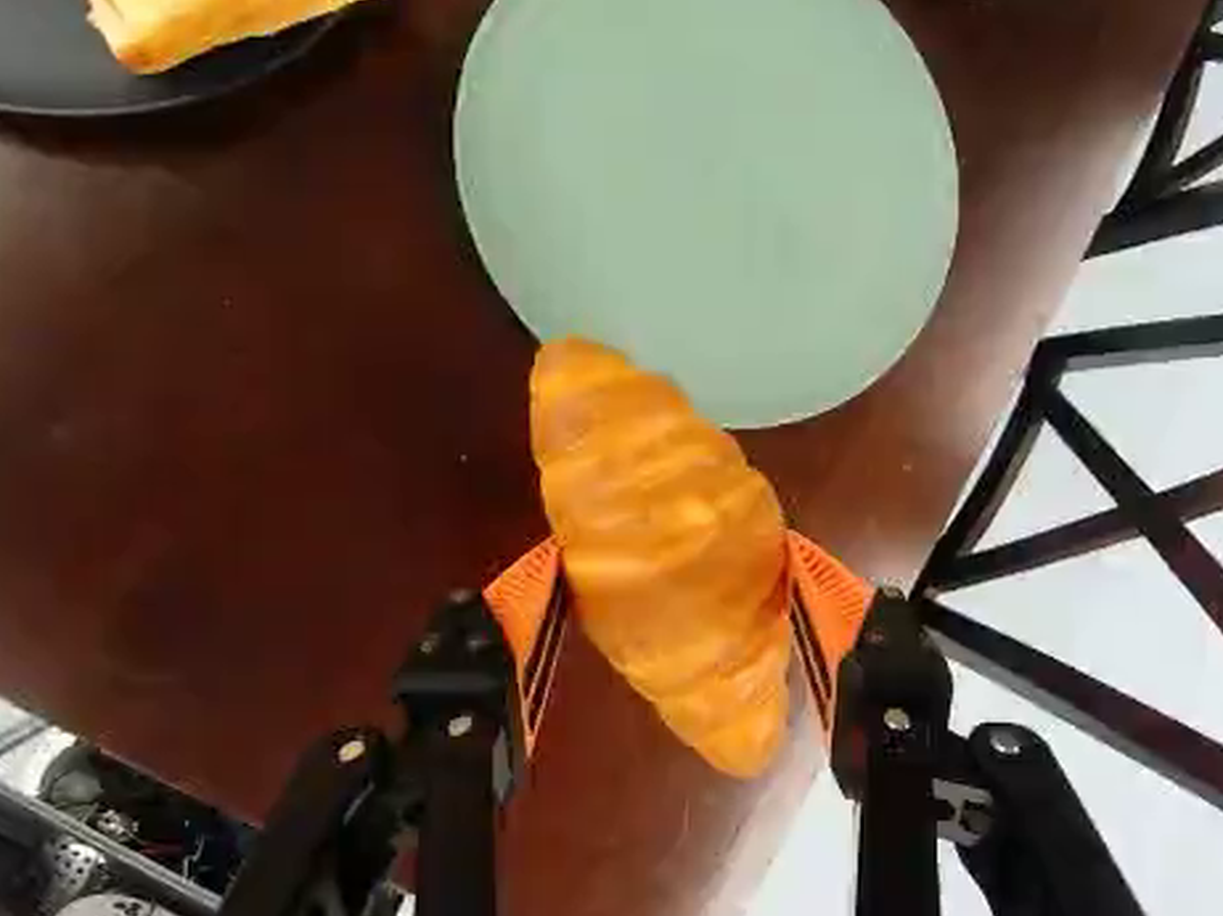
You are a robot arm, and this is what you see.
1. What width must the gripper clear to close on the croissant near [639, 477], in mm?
61 millimetres.
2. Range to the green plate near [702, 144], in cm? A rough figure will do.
31 centimetres.
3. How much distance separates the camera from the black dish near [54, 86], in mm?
244 millimetres.
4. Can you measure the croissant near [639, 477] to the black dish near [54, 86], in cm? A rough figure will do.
29 centimetres.
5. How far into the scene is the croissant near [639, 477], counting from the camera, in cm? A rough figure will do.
17 centimetres.
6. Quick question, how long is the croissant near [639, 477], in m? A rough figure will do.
0.13 metres.
